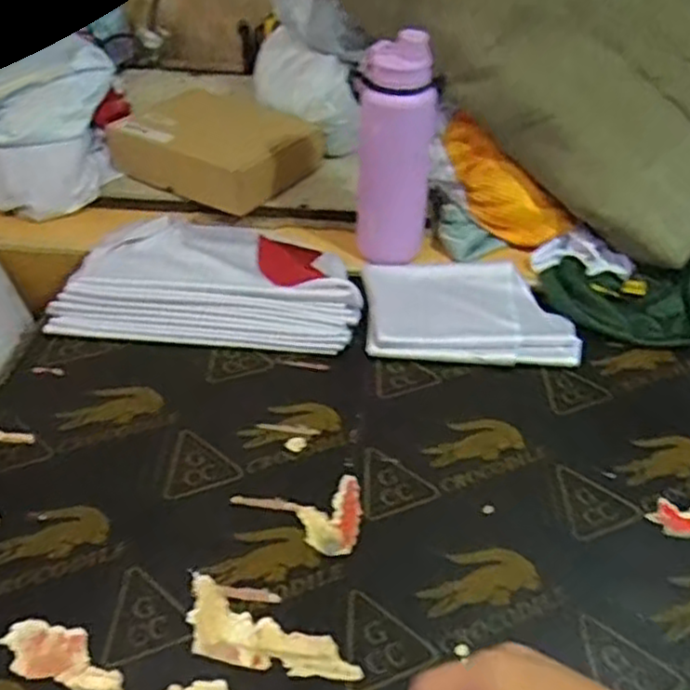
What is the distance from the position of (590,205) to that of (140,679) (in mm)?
771

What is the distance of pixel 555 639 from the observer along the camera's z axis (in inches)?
24.27

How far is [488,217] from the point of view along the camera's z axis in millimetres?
1015

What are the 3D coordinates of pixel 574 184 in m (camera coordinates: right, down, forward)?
(0.304, -0.212, 0.970)

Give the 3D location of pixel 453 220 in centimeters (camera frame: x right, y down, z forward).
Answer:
(15.6, -17.8, 105.2)

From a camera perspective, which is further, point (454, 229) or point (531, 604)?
point (454, 229)

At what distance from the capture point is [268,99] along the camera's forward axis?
116.0 cm

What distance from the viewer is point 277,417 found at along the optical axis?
2.605 ft

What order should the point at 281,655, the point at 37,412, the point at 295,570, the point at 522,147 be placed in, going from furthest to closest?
the point at 522,147 > the point at 37,412 > the point at 295,570 > the point at 281,655

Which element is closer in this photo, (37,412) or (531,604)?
(531,604)

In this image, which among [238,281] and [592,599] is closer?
[592,599]

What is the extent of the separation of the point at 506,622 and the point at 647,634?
11.9cm

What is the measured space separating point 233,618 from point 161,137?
72.6 centimetres

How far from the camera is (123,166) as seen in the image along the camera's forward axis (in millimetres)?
1117

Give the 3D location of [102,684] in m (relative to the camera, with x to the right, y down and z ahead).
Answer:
(-0.189, 0.265, 0.570)

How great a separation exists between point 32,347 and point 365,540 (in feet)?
1.54

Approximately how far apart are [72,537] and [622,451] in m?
0.56

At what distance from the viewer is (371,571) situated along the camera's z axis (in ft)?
2.16

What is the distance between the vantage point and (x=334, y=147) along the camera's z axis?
1112 millimetres

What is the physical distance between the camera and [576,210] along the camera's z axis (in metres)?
0.99

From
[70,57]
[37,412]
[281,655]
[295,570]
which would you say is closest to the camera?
[281,655]

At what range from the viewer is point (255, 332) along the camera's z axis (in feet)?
2.88

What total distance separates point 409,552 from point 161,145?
2.326 feet
